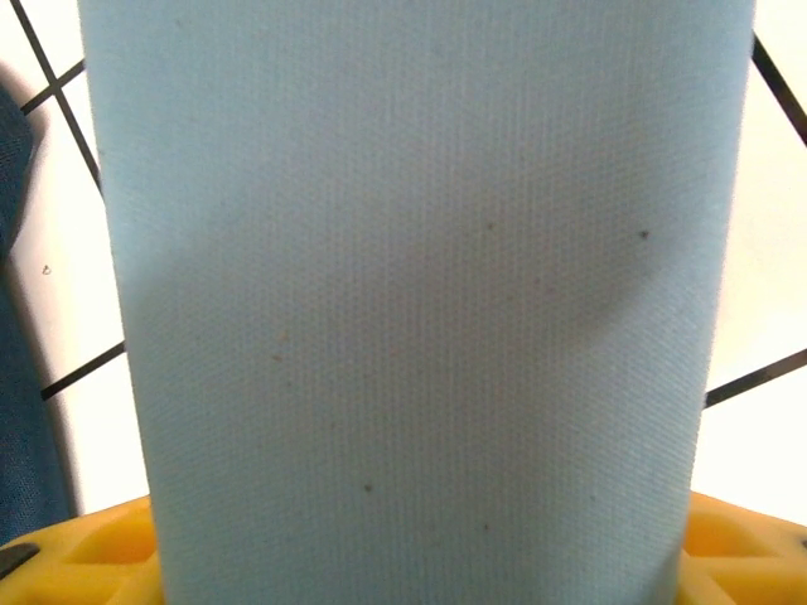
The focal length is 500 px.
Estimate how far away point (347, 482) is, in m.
0.055
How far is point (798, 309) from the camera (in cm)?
13.2
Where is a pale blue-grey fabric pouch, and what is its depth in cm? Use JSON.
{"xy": [416, 277], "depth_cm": 5.2}
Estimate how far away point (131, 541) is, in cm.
7.0
